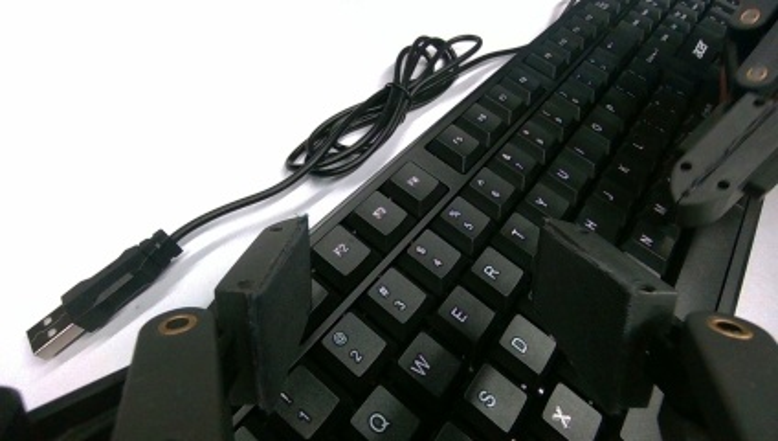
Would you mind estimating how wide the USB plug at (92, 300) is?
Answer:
1.4 centimeters
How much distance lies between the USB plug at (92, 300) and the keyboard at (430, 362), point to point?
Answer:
10.1 centimeters
